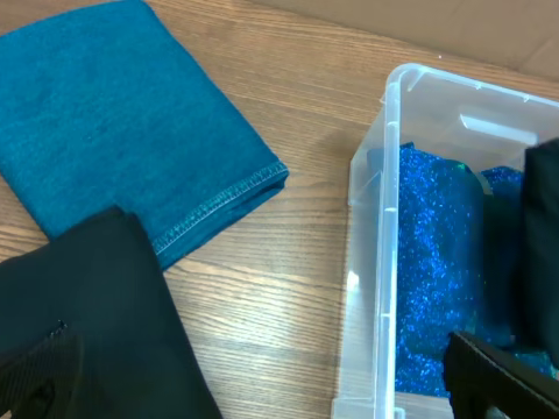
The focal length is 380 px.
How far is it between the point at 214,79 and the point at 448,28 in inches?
13.55

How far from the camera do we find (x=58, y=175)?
33.4 cm

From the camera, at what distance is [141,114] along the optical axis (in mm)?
368

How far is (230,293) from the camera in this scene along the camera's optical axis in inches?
14.87

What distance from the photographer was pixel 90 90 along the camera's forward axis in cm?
36.5

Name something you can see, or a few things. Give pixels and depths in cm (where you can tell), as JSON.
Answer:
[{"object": "container", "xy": [370, 233]}, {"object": "teal cloth", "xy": [97, 116], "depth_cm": 35.8}, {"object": "black cloth", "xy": [86, 304], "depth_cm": 27.7}]

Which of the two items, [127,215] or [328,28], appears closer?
[127,215]

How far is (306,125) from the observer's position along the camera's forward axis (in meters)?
0.474

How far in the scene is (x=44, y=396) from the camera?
3.15 inches

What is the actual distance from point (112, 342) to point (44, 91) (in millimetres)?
250

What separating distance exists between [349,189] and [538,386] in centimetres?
38.9

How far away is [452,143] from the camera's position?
42.4 cm

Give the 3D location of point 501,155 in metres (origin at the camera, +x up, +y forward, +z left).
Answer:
(0.061, 0.436, -0.250)

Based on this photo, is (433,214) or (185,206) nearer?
(185,206)

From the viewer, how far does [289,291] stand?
39.2 cm

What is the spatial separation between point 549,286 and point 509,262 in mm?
67

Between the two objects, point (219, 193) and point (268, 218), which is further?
point (268, 218)

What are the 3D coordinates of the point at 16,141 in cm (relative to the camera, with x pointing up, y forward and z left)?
(6.3, 33.6, 24.3)
